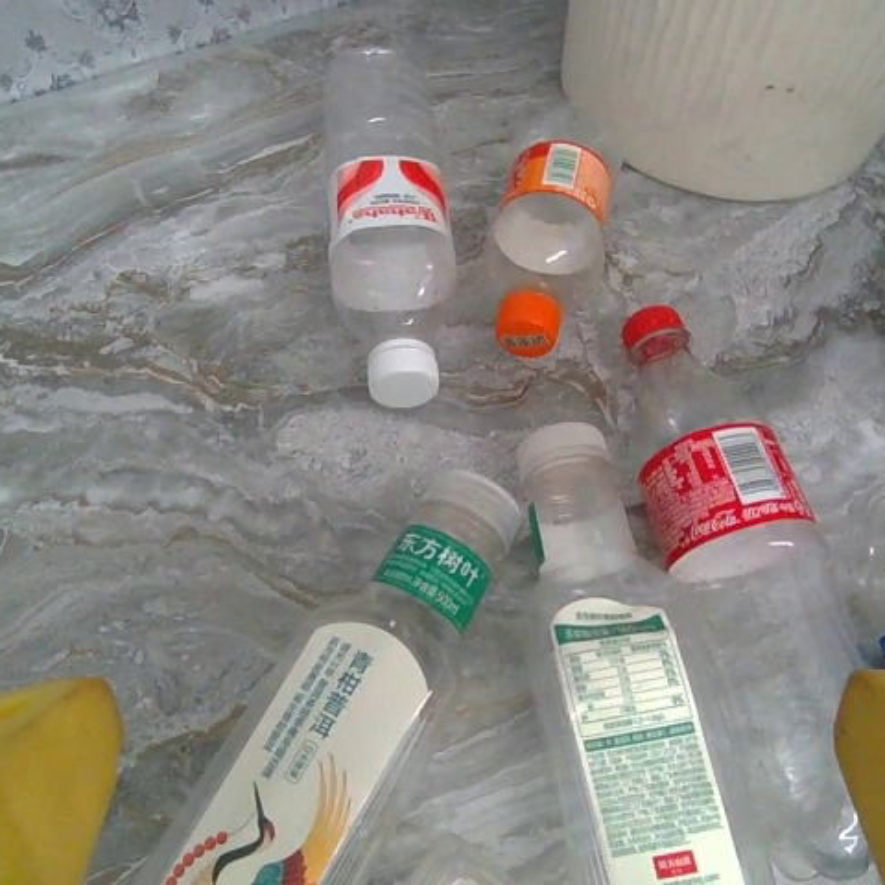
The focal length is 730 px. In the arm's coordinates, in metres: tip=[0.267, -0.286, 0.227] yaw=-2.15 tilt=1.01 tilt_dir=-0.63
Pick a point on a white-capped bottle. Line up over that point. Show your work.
White-capped bottle: at (391, 253)
Where the gripper would land: (429, 833)
Gap right in the picture ≈ -0.027 m
Gap up in the picture ≈ 0.232 m
Picture right, in the arm's axes = (cos(yaw), sin(yaw)) = (cos(-2.15), sin(-2.15)) = (-0.547, -0.837)
Picture up, in the arm's axes = (-sin(yaw), cos(yaw)) = (0.837, -0.547)
Move = gap right × picture right + gap up × picture up = -0.027 × (-0.547, -0.837) + 0.232 × (0.837, -0.547) = (0.209, -0.104) m
Goal = tip + move = (0.267, -0.286) + (0.209, -0.104) = (0.476, -0.390) m
Distance to move = √(0.209² + (-0.104)²) = 0.233 m
Already lined up (within 0.02 m)? 0.233 ≥ 0.02, so no
